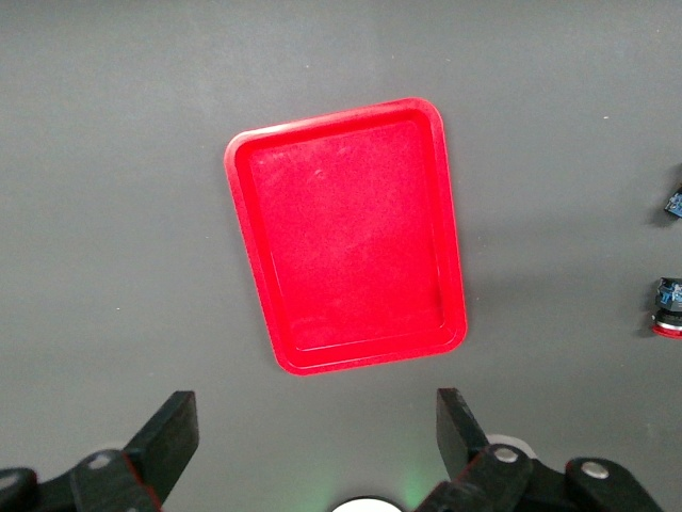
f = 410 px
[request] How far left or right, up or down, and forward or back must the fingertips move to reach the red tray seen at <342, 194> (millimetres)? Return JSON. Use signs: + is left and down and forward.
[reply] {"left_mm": -7, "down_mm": -114, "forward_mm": 379}
